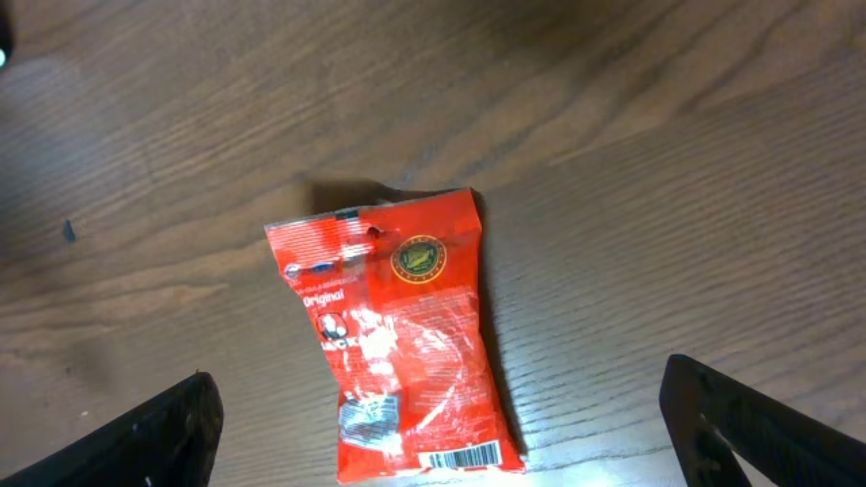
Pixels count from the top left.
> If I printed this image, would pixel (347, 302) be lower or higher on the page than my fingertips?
Higher
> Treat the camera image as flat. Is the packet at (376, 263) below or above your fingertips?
Above
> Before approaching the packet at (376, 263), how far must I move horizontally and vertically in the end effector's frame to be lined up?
Left by 0.028 metres and down by 0.035 metres
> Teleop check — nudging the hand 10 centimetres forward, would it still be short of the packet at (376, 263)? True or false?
True
